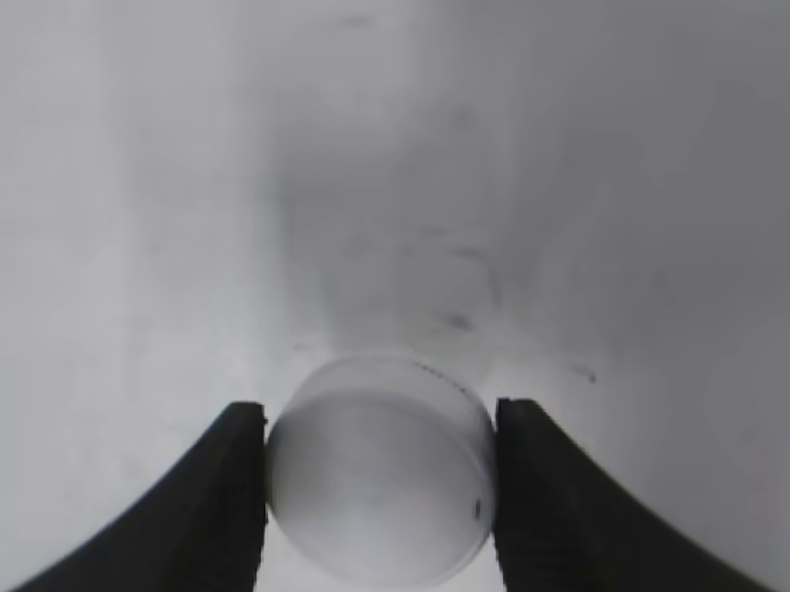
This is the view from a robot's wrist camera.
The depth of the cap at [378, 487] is 10.8cm.
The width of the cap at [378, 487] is 3.6cm.
